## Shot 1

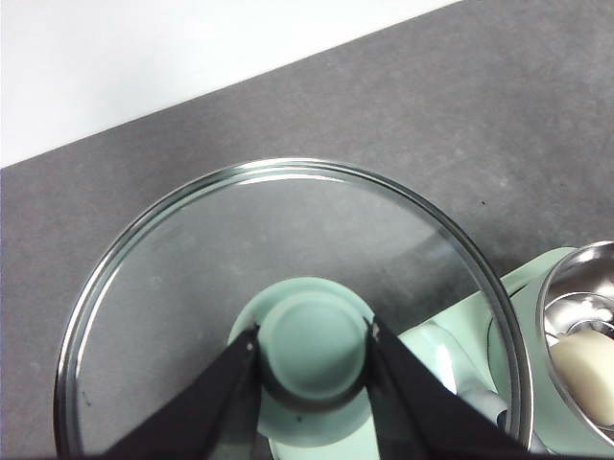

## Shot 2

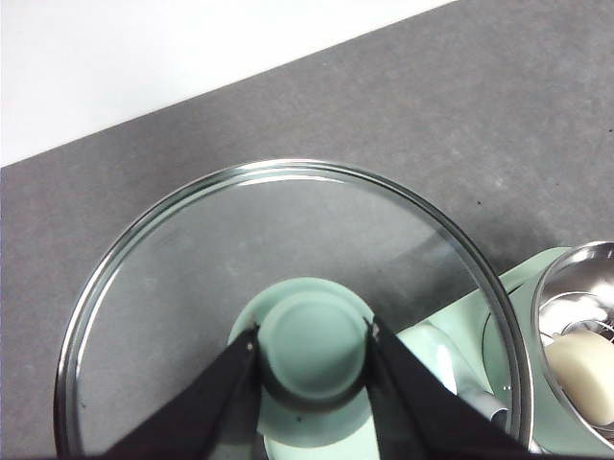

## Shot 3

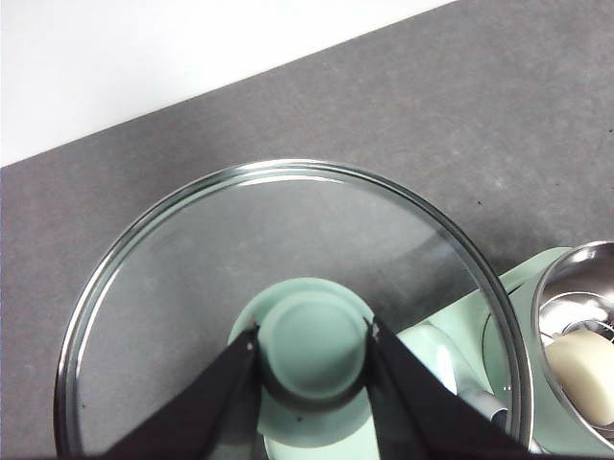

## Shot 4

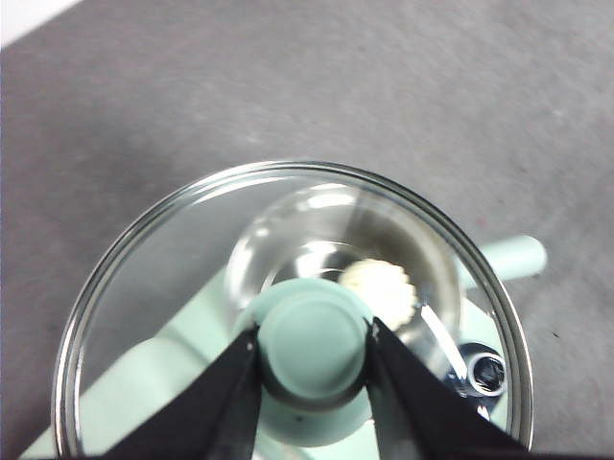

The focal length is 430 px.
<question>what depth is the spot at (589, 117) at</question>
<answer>~54.2 centimetres</answer>
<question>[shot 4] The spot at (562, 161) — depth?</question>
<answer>~51.3 centimetres</answer>
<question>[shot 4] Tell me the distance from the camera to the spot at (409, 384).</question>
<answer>~8.5 centimetres</answer>
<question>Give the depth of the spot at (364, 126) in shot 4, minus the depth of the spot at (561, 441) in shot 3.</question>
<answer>18.7 centimetres</answer>
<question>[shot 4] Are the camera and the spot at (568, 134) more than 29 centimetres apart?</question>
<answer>Yep</answer>
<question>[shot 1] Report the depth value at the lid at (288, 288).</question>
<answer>~12.1 centimetres</answer>
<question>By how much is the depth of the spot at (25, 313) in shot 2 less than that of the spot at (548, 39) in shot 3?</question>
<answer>20.9 centimetres</answer>
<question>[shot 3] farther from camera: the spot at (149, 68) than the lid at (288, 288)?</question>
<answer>Yep</answer>
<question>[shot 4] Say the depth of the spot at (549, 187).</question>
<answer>~49.8 centimetres</answer>
